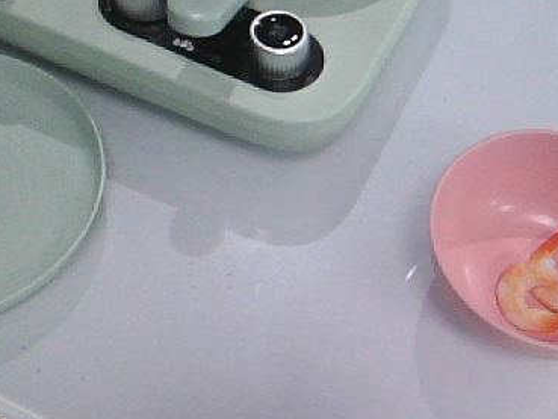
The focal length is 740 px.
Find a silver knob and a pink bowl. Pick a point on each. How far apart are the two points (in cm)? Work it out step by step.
Silver knob: at (277, 32), depth ≈ 40.5 cm
Pink bowl: at (519, 186), depth ≈ 43.3 cm
Difference in the image plane ≈ 15.9 cm
Depth difference = 43.3 − 40.5 = 2.8 cm
Total distance = √(difference in the image plane² + depth difference²) = √(15.9² + 2.8²) = 16.1 cm
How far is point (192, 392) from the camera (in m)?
0.392
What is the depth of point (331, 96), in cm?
41.4
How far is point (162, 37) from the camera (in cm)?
41.7
